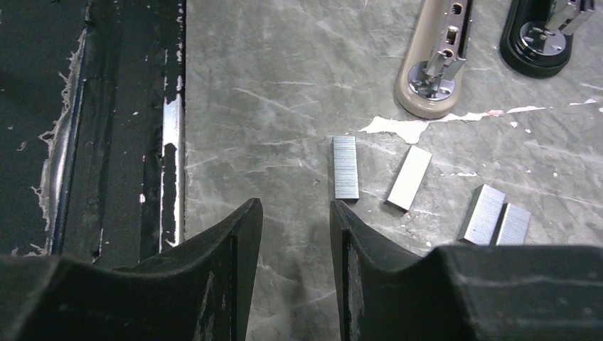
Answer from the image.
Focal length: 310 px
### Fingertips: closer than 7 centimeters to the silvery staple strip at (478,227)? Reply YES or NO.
NO.

